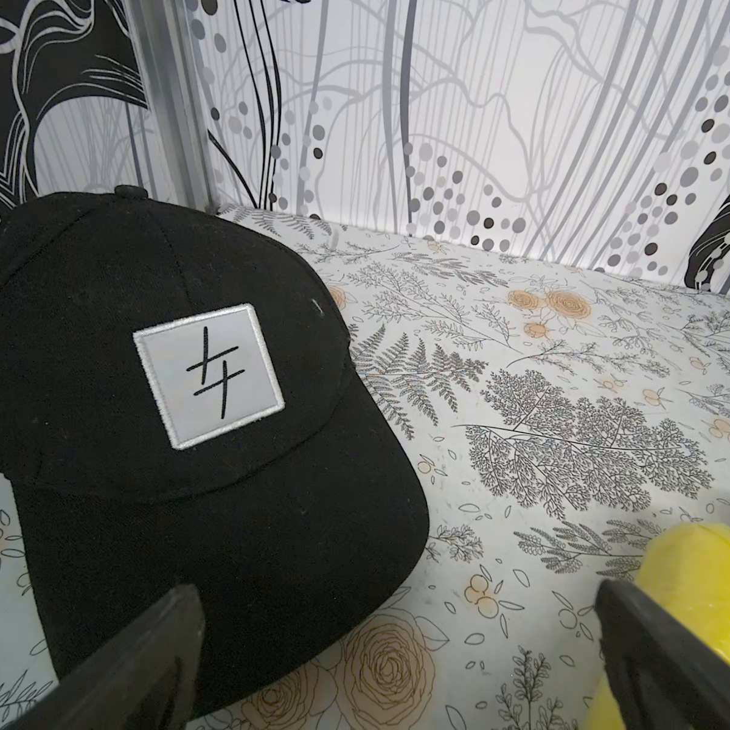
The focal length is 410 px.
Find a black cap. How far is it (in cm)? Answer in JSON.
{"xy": [157, 353], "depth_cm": 17.0}
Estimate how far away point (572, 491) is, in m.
0.23
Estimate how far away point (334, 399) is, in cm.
21.7
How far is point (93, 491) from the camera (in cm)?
16.8
